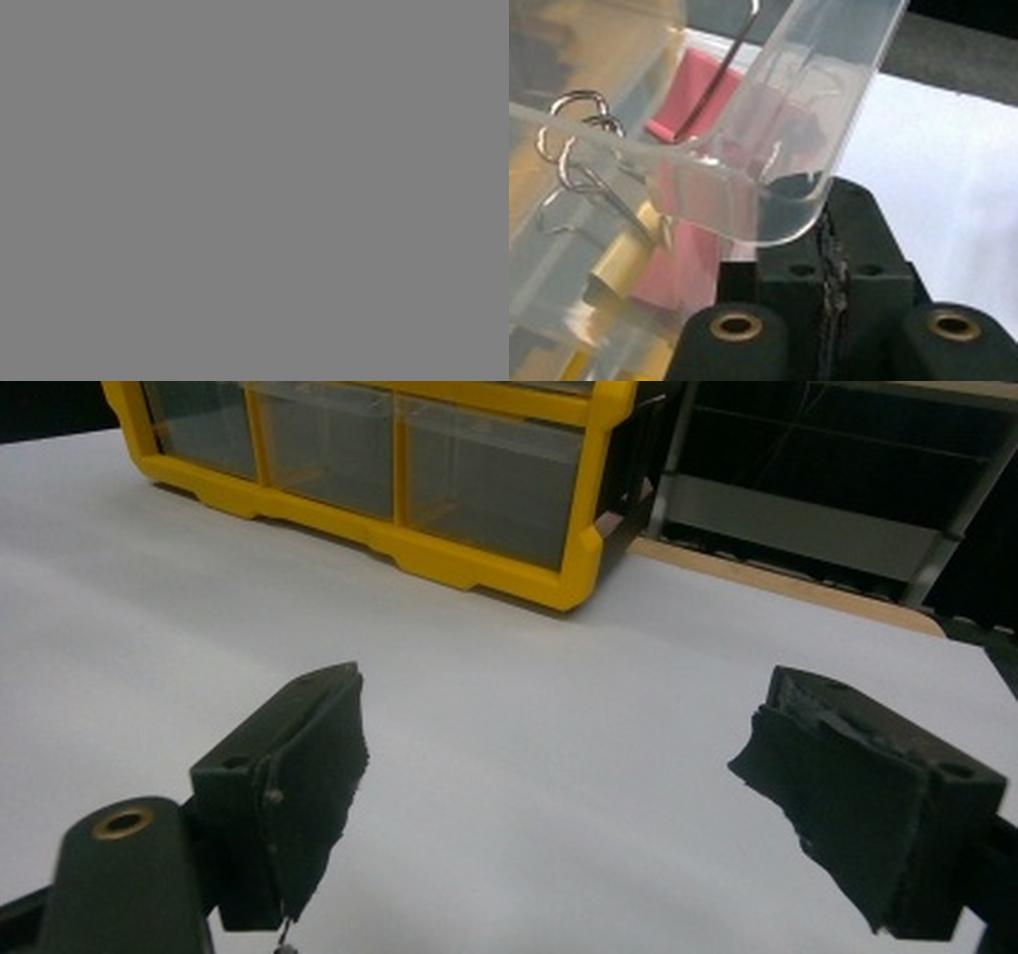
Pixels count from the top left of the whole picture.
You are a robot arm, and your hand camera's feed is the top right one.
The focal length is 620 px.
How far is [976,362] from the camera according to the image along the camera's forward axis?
0.069 metres

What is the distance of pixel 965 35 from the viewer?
1437 millimetres

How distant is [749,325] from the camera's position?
0.249 ft

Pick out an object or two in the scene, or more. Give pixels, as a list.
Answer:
- drawer (575, 49)

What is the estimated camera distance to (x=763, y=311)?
0.255ft

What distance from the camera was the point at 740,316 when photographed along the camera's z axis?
7.6 centimetres

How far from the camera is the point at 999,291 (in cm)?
39.5

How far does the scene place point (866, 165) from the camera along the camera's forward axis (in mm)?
458

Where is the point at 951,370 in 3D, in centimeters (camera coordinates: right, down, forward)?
(2.0, 2.0, 6.7)

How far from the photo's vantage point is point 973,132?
48.0 cm

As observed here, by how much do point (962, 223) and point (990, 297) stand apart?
0.190 feet

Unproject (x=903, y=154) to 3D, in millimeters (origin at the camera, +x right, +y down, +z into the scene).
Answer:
(103, -26, 465)
